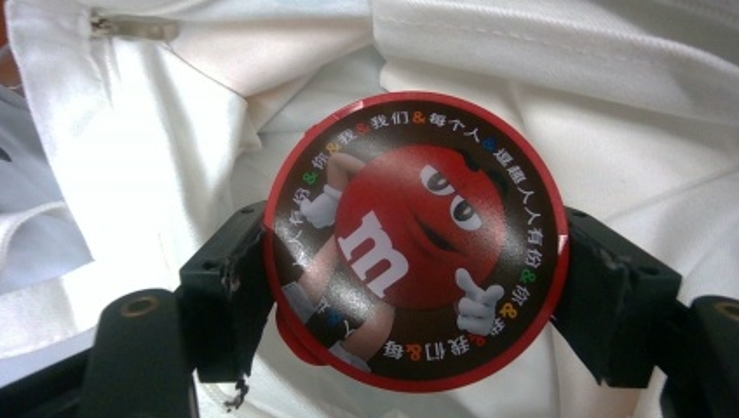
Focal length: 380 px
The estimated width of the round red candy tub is 6.6 centimetres.
